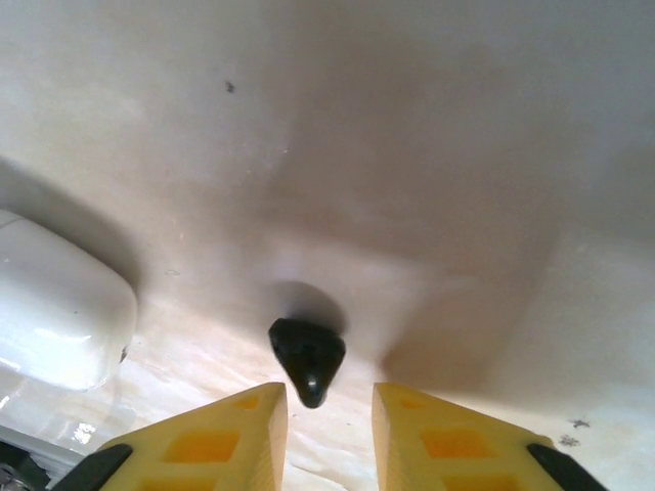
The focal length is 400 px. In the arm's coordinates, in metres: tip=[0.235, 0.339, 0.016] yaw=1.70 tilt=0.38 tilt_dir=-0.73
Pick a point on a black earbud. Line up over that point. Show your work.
Black earbud: at (307, 360)
Spot straight below the gripper: (338, 375)
Error right in the image ~ -0.004 m
Error up in the image ~ 0.016 m
Image right, in the arm's axes = (cos(yaw), sin(yaw)) = (cos(1.70), sin(1.70)) = (-0.129, 0.992)
Image up, in the arm's axes = (-sin(yaw), cos(yaw)) = (-0.992, -0.129)
Move = error right * image right + error up * image up = -0.004 * (-0.129, 0.992) + 0.016 * (-0.992, -0.129) = (-0.015, -0.006) m
Goal = tip + move = (0.235, 0.339) + (-0.015, -0.006) = (0.220, 0.333) m
Distance to move = sqrt((-0.015)**2 + (-0.006)**2) = 0.016 m
Lined up already (within 0.02 m)? 0.016 < 0.02, so yes
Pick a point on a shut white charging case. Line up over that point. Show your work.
Shut white charging case: at (51, 307)
Spot straight below the gripper: (338, 375)
Error right in the image ~ -0.054 m
Error up in the image ~ 0.026 m
Image right, in the arm's axes = (cos(yaw), sin(yaw)) = (cos(1.70), sin(1.70)) = (-0.129, 0.992)
Image up, in the arm's axes = (-sin(yaw), cos(yaw)) = (-0.992, -0.129)
Move = error right * image right + error up * image up = -0.054 * (-0.129, 0.992) + 0.026 * (-0.992, -0.129) = (-0.019, -0.057) m
Goal = tip + move = (0.235, 0.339) + (-0.019, -0.057) = (0.216, 0.282) m
Distance to move = sqrt((-0.019)**2 + (-0.057)**2) = 0.060 m
Lined up already (within 0.02 m)? 0.060 >= 0.02, so no
